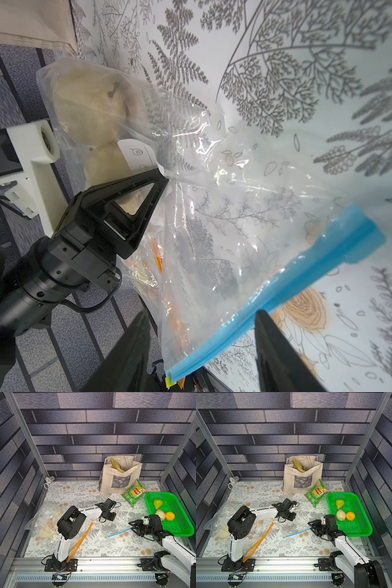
Say whether the zip-top bag near [238, 237] is left of the gripper. Yes or no?

No

Would a 0.1 m advance of the TCP along its approach vector fall short of the zip-top bag near [238, 237]? Yes or no?

No

